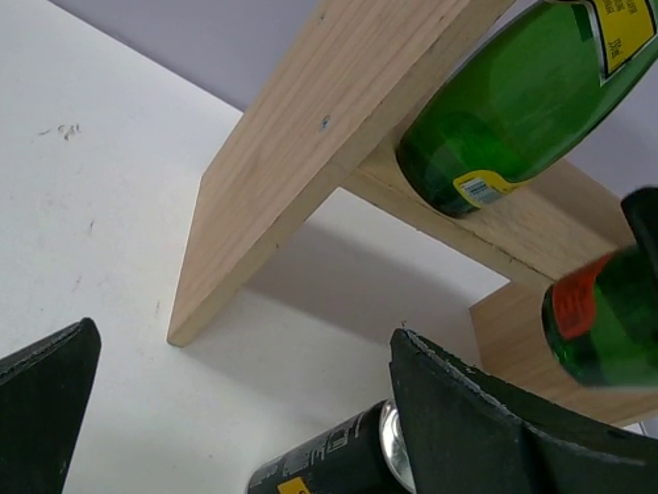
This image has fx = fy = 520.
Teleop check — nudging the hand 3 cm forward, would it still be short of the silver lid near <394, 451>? no
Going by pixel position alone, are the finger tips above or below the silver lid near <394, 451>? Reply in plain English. The finger tips appear above the silver lid near <394, 451> in the photo.
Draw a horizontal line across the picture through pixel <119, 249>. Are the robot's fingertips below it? Yes.
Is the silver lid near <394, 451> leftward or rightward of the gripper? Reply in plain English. To center on the silver lid near <394, 451>, the arm must translate right.
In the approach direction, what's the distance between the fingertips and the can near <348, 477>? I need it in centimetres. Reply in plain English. The along-axis distance from the fingertips to the can near <348, 477> works out to 1.2 cm.
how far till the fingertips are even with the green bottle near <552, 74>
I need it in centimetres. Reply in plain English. The gripper's remaining advance to be level with the green bottle near <552, 74> is 12.8 cm.
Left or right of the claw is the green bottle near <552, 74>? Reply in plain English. To grasp the green bottle near <552, 74>, the jaws have to slide right.
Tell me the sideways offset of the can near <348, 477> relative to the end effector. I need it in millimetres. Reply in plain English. The lateral shift required before the jaws line up with the can near <348, 477> is 52 mm right.
